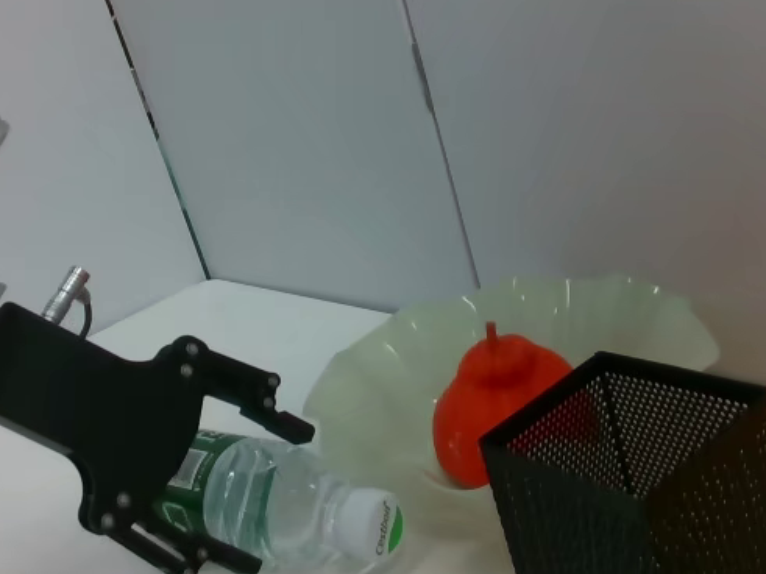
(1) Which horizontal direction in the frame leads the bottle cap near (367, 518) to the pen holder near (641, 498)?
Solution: right
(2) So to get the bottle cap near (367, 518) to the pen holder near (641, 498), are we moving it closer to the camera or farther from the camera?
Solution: closer
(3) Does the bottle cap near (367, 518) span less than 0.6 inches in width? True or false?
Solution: false
